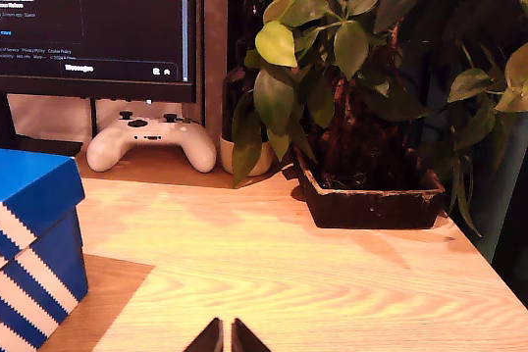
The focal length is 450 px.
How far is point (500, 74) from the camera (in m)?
0.352
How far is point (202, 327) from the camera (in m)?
0.325
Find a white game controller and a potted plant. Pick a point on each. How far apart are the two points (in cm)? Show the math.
White game controller: pixel (152, 142), depth ~ 56.9 cm
Potted plant: pixel (361, 118), depth ~ 43.8 cm
Offset across the image ~ 22.4 cm
Depth offset = 56.9 - 43.8 = 13.1 cm
Straight-line distance = sqrt(offset across the image**2 + depth offset**2) = sqrt(22.4**2 + 13.1**2) = 25.9 cm
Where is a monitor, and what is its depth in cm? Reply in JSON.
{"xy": [48, 44], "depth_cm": 42.4}
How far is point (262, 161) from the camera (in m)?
0.544
